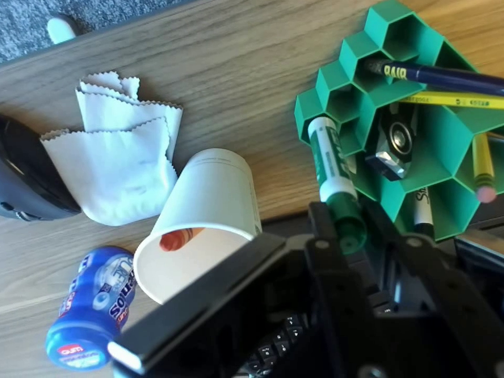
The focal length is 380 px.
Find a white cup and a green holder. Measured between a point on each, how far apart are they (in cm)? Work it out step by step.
White cup: pixel (212, 203), depth ≈ 23.7 cm
Green holder: pixel (436, 159), depth ≈ 24.1 cm
Offset in the image plane ≈ 14.3 cm
Depth offset = 24.1 - 23.7 = 0.4 cm
Total distance = sqrt(offset in the image plane^2 + depth offset^2) = sqrt(14.3^2 + 0.4^2) = 14.3 cm
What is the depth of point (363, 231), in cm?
15.4
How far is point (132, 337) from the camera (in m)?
0.084
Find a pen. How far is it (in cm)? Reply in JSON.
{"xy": [452, 79], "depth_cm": 19.3}
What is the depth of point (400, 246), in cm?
12.7
